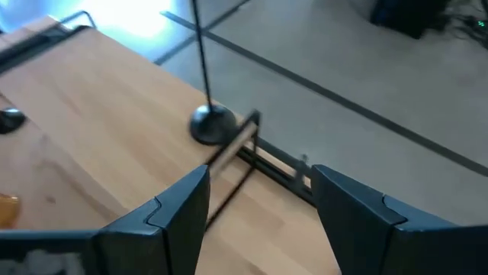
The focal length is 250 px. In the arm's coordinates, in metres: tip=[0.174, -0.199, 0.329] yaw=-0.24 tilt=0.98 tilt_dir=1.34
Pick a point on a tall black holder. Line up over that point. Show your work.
Tall black holder: pixel (212, 121)
Where the gripper would land: (255, 258)
Gap right in the image ~ -0.055 m
Gap up in the image ~ 0.170 m
Image right, in the arm's axes = (cos(yaw), sin(yaw)) = (cos(-0.24), sin(-0.24)) = (0.971, -0.238)
Image up, in the arm's axes = (-sin(yaw), cos(yaw)) = (0.238, 0.971)
Move = gap right * image right + gap up * image up = -0.055 * (0.971, -0.238) + 0.170 * (0.238, 0.971) = (-0.013, 0.178) m
Target = tip + move = (0.174, -0.199) + (-0.013, 0.178) = (0.161, -0.021) m
Distance to move = sqrt((-0.013)**2 + 0.178**2) = 0.178 m
Already lined up (within 0.02 m)? 0.178 >= 0.02, so no
